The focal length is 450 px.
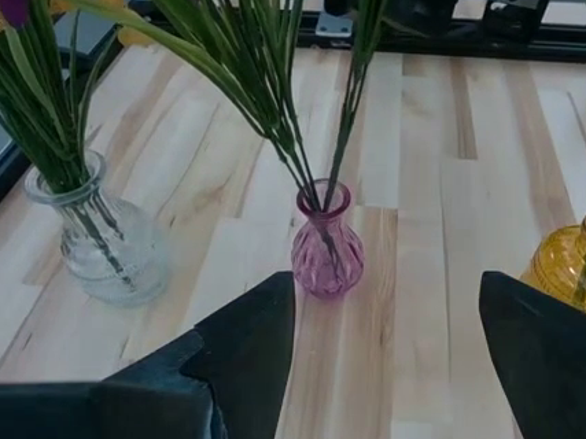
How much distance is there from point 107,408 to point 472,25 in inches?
27.26

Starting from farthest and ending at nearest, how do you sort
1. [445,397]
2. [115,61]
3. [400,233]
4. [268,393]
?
[115,61]
[400,233]
[445,397]
[268,393]

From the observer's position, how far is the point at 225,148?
52.1cm

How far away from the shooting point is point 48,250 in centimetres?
44.7

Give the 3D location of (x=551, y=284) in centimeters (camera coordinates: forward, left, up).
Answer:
(29.0, -18.0, -4.6)

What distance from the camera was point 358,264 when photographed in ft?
1.203

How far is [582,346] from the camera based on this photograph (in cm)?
6.3

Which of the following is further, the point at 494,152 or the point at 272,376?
the point at 494,152

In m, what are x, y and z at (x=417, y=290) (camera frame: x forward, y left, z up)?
(0.384, -0.111, -0.063)

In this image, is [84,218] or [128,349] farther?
[128,349]

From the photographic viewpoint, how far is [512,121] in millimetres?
516

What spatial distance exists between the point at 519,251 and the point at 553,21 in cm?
46.7

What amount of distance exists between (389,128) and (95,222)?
0.338m

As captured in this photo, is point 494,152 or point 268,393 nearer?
point 268,393

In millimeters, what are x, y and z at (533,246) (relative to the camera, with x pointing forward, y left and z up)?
(400, -230, -26)

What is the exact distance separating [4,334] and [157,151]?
0.232 m

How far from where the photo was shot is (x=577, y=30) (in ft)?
1.984

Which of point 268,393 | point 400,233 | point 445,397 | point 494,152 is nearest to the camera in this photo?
point 268,393

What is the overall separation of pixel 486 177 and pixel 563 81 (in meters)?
0.234

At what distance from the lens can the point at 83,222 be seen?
1.073 ft

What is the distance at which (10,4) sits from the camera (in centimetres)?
22.0

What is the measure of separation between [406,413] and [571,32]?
0.604 meters

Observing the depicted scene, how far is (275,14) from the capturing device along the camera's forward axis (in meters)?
0.218
